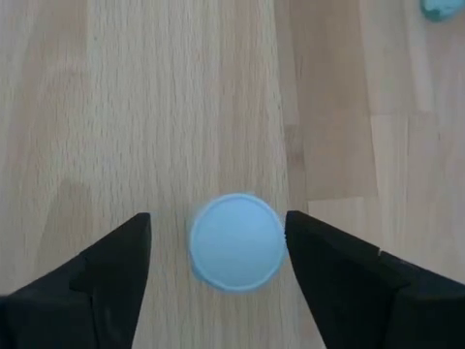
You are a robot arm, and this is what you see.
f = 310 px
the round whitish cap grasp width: 1 in
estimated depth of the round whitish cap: 3 in
